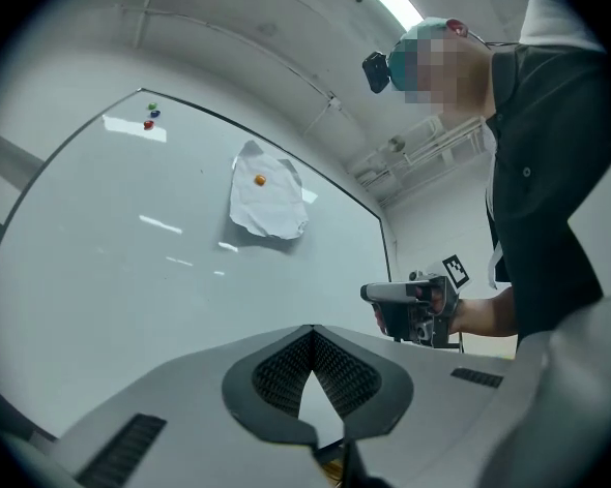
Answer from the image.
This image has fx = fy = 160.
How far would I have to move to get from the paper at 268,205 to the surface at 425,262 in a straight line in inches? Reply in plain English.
Measured point to point, the paper at 268,205 and the surface at 425,262 are 84.2 inches apart.
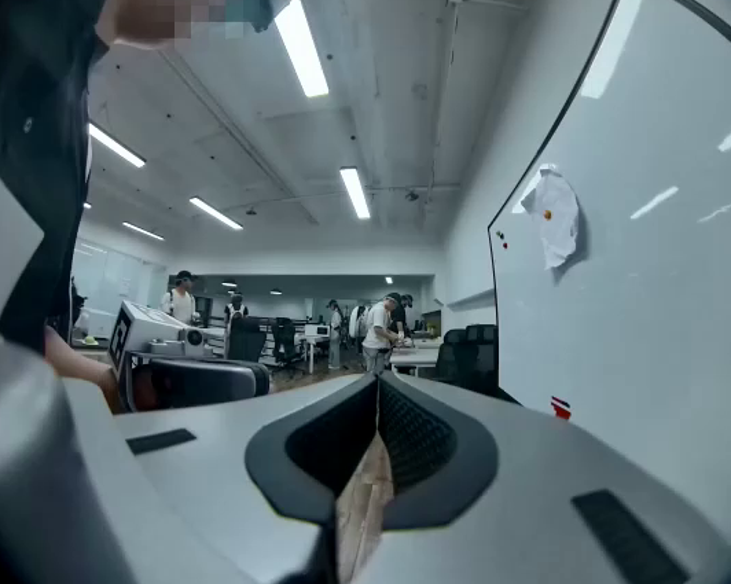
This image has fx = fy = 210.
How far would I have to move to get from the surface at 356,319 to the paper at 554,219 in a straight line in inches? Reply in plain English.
Measured point to point, the surface at 356,319 and the paper at 554,219 are 108.6 inches apart.
